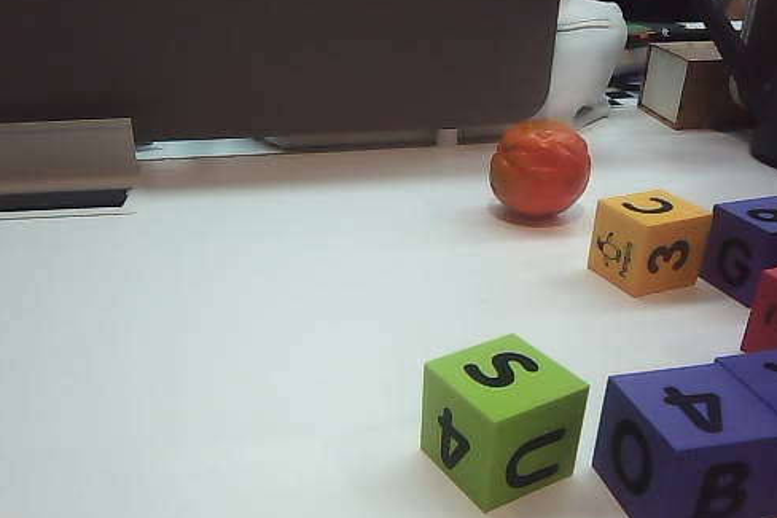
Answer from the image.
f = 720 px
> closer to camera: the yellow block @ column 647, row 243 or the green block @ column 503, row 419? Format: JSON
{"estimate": "green block"}
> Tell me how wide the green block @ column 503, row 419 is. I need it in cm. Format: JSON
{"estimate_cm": 8.2}
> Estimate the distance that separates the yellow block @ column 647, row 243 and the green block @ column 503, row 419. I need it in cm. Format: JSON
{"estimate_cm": 22.9}
